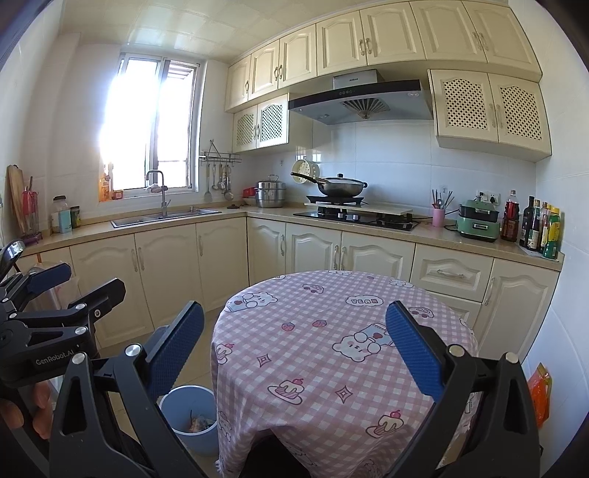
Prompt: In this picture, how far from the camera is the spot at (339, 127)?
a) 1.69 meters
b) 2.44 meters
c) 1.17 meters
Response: a

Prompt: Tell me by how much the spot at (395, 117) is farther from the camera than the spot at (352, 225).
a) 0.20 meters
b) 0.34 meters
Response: a

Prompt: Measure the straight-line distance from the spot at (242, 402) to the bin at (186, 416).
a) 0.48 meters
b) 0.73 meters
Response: b

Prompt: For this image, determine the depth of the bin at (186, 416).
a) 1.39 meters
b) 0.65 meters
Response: b

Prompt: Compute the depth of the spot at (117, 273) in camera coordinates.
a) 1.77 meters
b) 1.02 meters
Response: b

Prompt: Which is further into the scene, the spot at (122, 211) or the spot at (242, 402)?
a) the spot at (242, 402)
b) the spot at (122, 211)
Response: b

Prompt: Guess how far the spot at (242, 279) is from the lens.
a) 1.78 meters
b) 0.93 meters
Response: a

